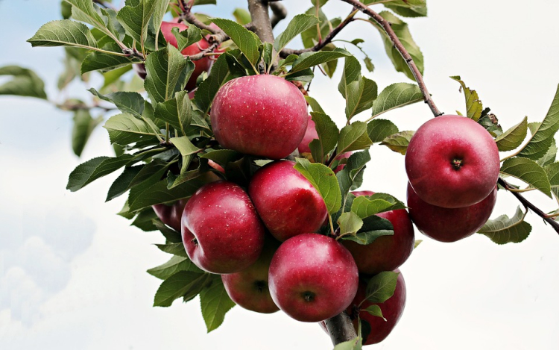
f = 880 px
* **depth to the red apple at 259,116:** 69.9 cm
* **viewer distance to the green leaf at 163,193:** 74.6 cm
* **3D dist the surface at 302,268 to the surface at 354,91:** 16.7 cm
